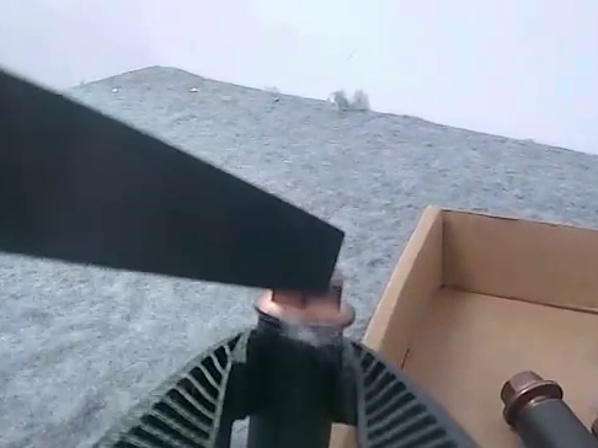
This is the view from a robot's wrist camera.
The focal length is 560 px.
nearer of the point at 211,41 and the point at 286,368 ... the point at 286,368
distance camera to the point at 370,164 ... 0.395 m
lens-to-point at 201,406 distance ... 0.100 m
the point at 158,67 camera distance ... 0.624 m
depth at the point at 331,309 ... 0.119 m
the point at 519,65 camera depth ... 0.387 m
